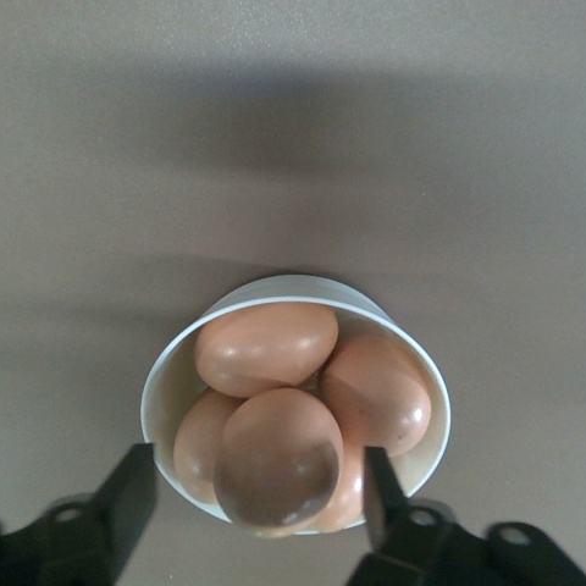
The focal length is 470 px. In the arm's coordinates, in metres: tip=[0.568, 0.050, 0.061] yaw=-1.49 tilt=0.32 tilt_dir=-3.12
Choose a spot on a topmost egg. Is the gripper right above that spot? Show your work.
Topmost egg: pixel (278, 470)
Spot straight below the gripper: (262, 466)
Gap right in the picture: about 0.006 m
Gap up in the picture: about 0.010 m
Picture right, in the arm's axes = (cos(yaw), sin(yaw)) = (cos(-1.49), sin(-1.49)) = (0.081, -0.997)
Picture up, in the arm's axes = (-sin(yaw), cos(yaw)) = (0.997, 0.081)
Move = gap right * picture right + gap up * picture up = 0.006 * (0.081, -0.997) + 0.010 * (0.997, 0.081) = (0.010, -0.005) m
Target = tip + move = (0.568, 0.050) + (0.010, -0.005) = (0.578, 0.045) m
Distance to move = sqrt(0.010^2 + (-0.005)^2) = 0.011 m
Lined up (within 0.02 m)? 0.011 < 0.02, so yes
